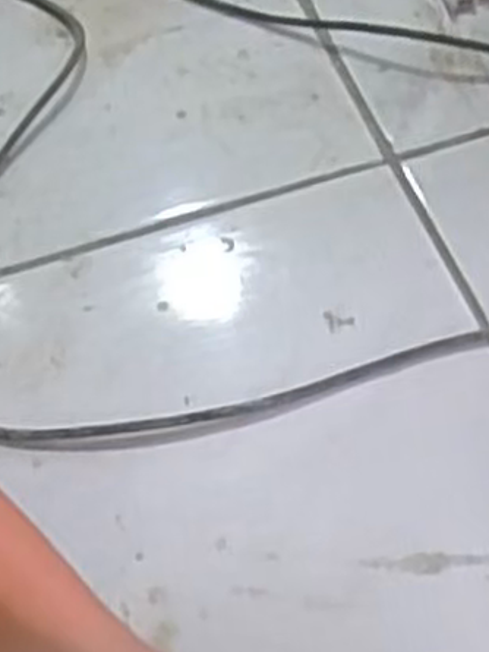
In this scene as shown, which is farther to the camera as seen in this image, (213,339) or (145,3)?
(145,3)

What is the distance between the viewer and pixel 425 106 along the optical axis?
706mm

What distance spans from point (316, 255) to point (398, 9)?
0.22m

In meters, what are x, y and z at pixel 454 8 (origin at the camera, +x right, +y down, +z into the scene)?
(0.149, -0.225, 0.749)

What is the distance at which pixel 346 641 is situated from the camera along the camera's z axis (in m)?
0.55

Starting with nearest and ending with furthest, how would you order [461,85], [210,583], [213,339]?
[210,583] < [213,339] < [461,85]

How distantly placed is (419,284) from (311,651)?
21.6cm

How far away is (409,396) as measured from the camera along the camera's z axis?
23.98 inches

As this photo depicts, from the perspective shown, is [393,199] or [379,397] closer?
[379,397]

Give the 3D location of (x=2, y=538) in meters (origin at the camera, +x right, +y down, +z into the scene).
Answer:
(-0.080, 0.069, 0.354)

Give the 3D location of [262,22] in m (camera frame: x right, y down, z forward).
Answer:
(0.014, -0.213, 0.733)

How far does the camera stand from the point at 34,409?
594mm

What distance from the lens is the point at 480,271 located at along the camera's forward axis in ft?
2.11

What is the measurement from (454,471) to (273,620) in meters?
0.12

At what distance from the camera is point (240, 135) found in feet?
2.27

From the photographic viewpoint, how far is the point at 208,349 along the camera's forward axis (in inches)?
24.18

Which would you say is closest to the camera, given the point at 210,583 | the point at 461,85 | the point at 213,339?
the point at 210,583

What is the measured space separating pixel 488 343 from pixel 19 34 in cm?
37.9

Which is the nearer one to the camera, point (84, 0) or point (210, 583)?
point (210, 583)

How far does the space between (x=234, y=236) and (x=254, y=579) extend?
207 mm

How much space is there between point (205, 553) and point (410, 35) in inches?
14.48

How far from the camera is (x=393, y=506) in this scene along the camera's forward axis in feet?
1.90

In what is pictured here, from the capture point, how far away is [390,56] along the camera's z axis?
28.28 inches
